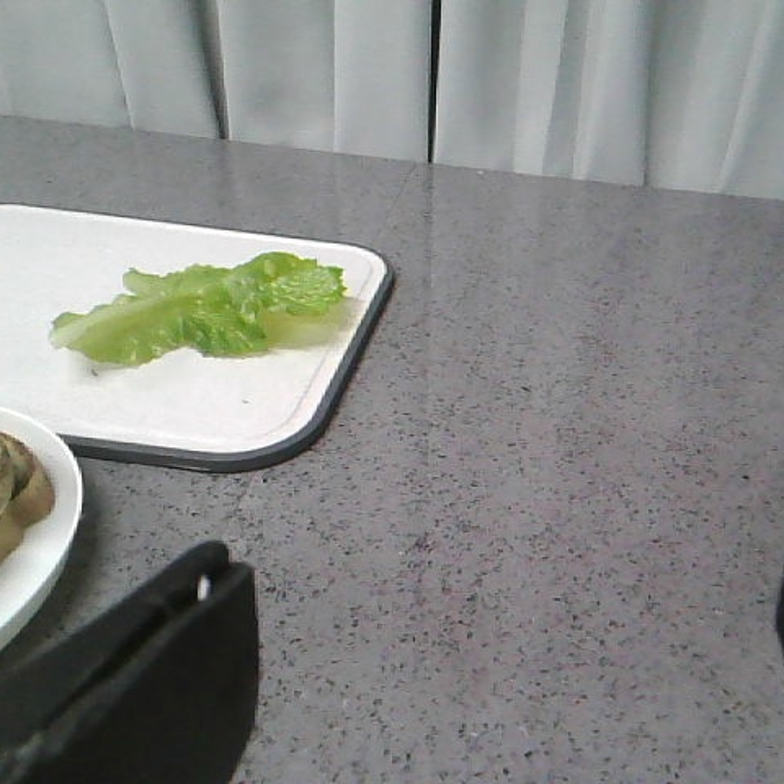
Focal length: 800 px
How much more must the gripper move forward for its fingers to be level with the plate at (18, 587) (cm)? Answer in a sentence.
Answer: The along-axis distance from the fingertips to the plate at (18, 587) works out to 15.5 cm.
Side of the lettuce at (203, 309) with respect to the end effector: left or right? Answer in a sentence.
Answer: To center on the lettuce at (203, 309), the arm must translate left.
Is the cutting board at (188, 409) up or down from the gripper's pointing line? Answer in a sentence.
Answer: For pointing at the cutting board at (188, 409), the required vertical shift in the gripper frame is down.
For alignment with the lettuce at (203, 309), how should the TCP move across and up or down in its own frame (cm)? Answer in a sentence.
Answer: To line the gripper up with the lettuce at (203, 309) in its own frame, it should move 17.3 cm to the left and 5.6 cm down.
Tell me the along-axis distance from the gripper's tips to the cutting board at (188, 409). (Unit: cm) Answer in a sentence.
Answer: In the pointing direction, the distance still to close between the jaws and the cutting board at (188, 409) is 27.5 cm.
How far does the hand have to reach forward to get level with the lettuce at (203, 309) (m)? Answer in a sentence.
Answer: Moving straight along its axis, the tool tip reaches the level of the lettuce at (203, 309) after 0.342 m.
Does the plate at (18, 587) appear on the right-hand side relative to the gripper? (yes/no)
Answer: no
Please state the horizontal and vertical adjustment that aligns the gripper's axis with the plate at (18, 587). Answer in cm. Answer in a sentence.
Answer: The alignment correction needed for the plate at (18, 587) in the end effector's frame is 18.2 cm to the left and 10.9 cm down.
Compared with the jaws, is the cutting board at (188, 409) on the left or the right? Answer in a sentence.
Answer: For alignment with the cutting board at (188, 409), the direction of travel is left.
